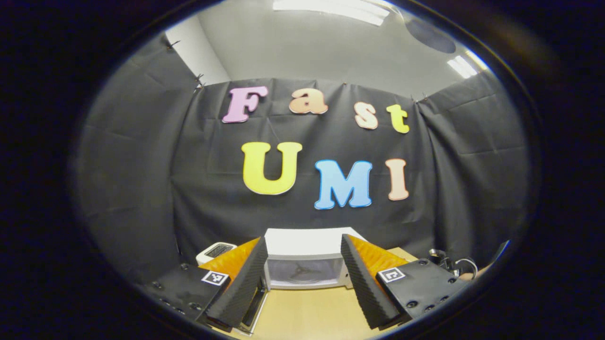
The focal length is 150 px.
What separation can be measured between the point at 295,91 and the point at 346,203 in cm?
92.8

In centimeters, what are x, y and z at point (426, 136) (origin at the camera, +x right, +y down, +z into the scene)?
(102.9, -32.0, 91.2)

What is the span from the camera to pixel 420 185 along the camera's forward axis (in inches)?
33.82

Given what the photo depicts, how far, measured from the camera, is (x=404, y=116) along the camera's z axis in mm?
976

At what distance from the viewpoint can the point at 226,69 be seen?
171.6cm

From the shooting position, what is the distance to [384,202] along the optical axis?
85.6 cm

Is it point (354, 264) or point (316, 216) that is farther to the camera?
point (316, 216)

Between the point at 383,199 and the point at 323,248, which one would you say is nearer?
the point at 323,248

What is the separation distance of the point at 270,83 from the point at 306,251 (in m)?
1.20

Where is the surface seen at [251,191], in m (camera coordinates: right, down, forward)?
(-0.284, 0.133, 0.796)

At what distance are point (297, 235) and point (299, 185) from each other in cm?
33.4

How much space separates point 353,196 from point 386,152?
1.376 feet

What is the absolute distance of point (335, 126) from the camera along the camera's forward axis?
920mm

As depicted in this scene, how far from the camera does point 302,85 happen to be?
0.96 m

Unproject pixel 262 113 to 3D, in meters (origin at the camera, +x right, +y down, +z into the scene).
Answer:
(-0.260, -0.422, 0.902)

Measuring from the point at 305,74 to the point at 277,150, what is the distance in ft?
6.26

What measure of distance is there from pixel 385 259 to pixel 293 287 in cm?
62.9

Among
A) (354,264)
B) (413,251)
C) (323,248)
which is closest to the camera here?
(354,264)

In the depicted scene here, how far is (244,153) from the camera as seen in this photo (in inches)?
32.75

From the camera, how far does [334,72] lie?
1809 mm

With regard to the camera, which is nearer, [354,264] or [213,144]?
[354,264]

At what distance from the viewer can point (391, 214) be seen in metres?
0.83

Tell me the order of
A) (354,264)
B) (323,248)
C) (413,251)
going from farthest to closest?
(413,251), (323,248), (354,264)
